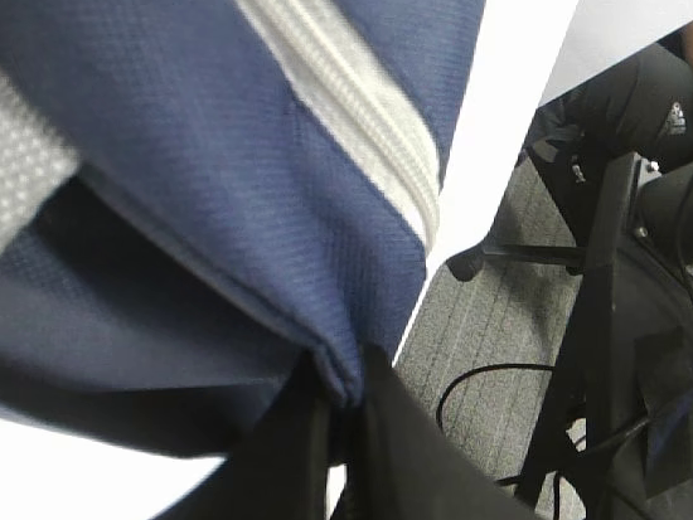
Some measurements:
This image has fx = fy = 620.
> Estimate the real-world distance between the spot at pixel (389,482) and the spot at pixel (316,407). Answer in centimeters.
2.1 centimeters.
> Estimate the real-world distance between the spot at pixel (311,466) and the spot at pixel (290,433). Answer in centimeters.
0.9 centimeters.
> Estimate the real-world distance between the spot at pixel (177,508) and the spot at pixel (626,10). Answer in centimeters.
66.5 centimeters.
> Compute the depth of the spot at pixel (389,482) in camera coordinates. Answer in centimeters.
7.4 centimeters.
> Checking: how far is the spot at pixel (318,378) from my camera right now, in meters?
0.103 meters.
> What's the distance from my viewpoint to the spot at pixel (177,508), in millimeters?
66 millimeters.
